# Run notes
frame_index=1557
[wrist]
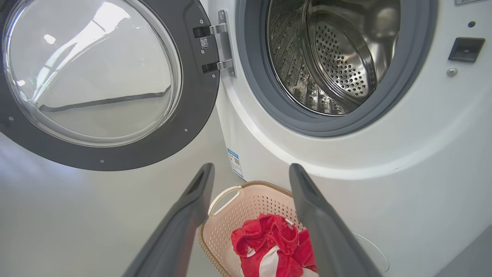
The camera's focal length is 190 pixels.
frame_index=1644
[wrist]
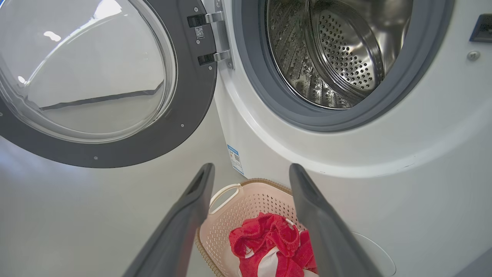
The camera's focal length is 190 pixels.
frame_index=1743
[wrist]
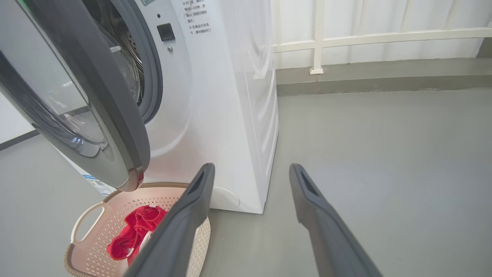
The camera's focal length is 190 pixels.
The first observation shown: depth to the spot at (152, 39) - 34 cm.
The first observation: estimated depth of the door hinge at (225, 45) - 41 cm.
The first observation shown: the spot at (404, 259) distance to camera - 28 cm.
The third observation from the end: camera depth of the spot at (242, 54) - 40 cm.
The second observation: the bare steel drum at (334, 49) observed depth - 52 cm.
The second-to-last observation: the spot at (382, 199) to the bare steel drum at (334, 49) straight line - 42 cm.
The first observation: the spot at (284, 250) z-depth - 33 cm.
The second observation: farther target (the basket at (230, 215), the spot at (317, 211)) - The basket at (230, 215).
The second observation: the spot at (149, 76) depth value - 36 cm.
